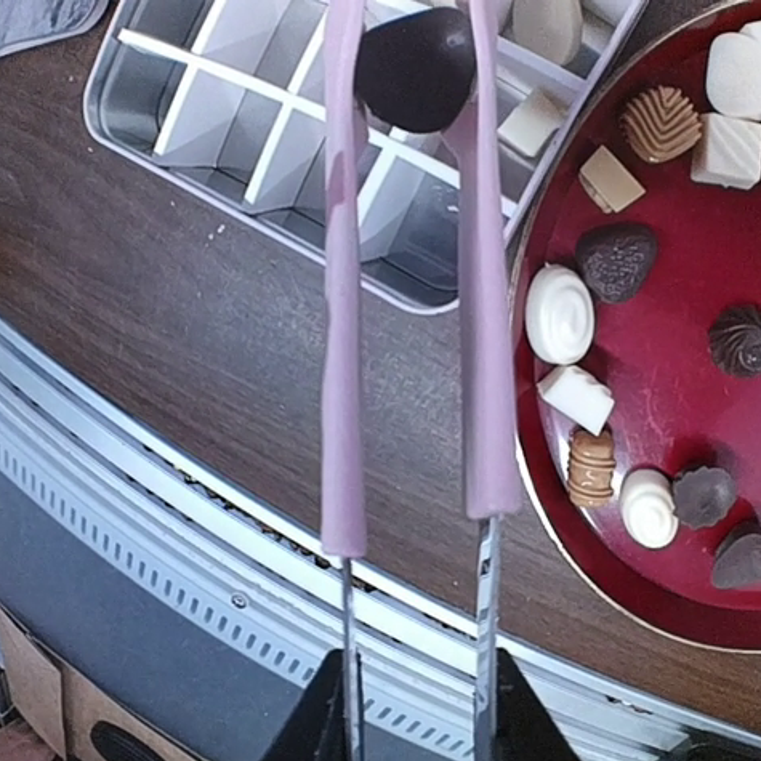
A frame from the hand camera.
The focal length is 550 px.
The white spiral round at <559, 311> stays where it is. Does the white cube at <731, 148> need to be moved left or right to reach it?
left
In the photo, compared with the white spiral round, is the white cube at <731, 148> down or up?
up
